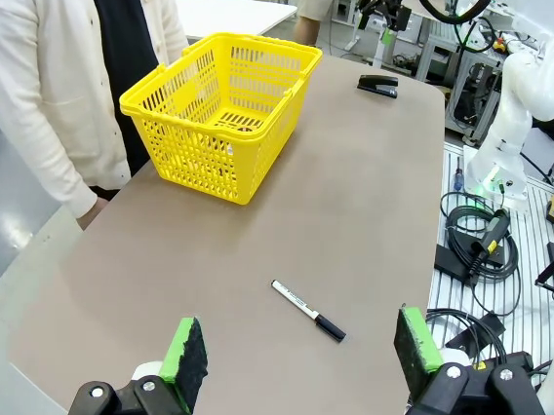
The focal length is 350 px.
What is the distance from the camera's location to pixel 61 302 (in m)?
0.482

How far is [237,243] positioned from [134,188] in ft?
0.801

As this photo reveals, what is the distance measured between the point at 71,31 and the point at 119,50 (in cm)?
14.3

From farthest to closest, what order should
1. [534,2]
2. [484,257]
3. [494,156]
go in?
[534,2]
[494,156]
[484,257]

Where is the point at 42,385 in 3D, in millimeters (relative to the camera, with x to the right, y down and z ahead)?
(-347, 258, 389)

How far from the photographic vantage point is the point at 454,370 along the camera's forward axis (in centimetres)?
8.6

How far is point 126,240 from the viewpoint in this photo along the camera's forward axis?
22.52 inches

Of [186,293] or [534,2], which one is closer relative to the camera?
[186,293]

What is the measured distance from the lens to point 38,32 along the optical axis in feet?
1.420

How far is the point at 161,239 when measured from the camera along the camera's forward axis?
579 mm

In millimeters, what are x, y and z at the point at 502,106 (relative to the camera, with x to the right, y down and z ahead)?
(608, -277, 791)

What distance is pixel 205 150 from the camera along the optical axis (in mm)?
533

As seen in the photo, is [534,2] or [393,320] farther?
[534,2]

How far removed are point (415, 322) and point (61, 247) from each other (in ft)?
6.230

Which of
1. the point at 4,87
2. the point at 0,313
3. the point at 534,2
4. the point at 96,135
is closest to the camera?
the point at 4,87

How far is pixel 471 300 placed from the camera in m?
0.684

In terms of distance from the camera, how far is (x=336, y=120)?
33.19 inches

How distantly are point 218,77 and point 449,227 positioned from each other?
66.1cm

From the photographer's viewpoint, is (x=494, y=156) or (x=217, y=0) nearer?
(x=494, y=156)

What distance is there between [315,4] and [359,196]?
2.392 metres

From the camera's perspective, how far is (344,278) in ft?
1.806

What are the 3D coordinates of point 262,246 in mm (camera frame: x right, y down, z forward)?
(-24, 65, 583)

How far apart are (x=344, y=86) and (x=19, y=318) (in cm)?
171.6
